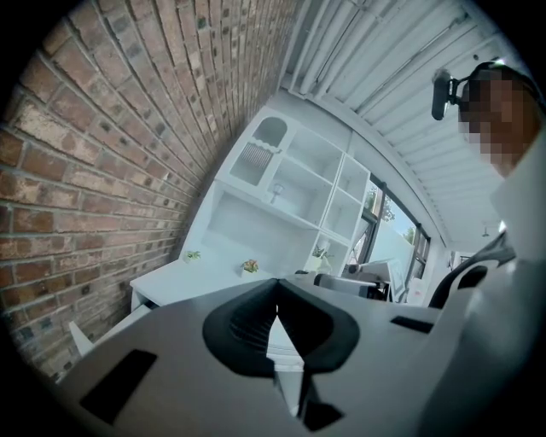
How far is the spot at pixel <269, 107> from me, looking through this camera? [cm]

114.0 cm

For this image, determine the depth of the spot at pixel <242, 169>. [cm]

72.2 cm

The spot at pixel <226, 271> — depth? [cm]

80.5 cm

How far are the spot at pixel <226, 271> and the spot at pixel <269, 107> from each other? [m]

1.624 m

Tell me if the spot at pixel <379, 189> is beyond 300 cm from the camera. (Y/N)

N

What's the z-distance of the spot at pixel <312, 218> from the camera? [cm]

90.7 cm

